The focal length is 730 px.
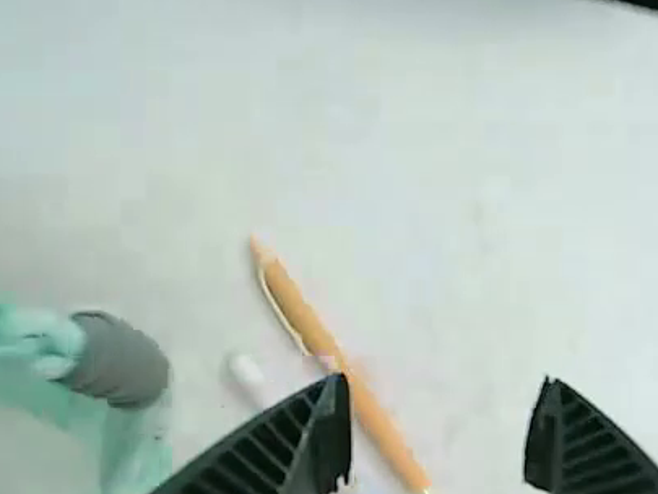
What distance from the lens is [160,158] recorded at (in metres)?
0.380

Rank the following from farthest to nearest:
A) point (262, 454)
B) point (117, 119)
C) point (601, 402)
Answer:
point (117, 119), point (601, 402), point (262, 454)

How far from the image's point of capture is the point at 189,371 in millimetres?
332

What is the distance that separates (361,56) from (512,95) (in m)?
0.086

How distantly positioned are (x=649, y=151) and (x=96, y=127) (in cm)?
28.8

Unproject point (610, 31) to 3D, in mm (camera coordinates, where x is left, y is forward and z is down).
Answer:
(-163, 419, -125)

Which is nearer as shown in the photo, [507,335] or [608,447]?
[608,447]

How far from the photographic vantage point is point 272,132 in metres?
0.387

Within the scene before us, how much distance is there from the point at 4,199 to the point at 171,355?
0.116 m

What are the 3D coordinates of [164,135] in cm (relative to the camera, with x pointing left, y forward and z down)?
(8.3, 38.6, -5.6)

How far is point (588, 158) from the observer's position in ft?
1.248

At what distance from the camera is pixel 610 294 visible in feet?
1.136

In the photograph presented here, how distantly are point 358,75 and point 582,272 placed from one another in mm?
160

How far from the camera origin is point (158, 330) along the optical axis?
0.340 metres

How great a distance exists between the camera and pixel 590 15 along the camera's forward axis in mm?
424

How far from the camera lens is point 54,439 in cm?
31.9

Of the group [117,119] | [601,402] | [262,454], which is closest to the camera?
[262,454]

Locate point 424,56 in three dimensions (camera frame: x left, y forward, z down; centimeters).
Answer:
(-5.4, 41.0, -10.6)

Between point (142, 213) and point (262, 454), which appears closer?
point (262, 454)

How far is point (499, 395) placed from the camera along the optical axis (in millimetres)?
325

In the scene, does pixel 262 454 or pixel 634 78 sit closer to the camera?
pixel 262 454

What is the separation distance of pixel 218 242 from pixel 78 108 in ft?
0.351

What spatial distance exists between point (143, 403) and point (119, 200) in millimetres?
105
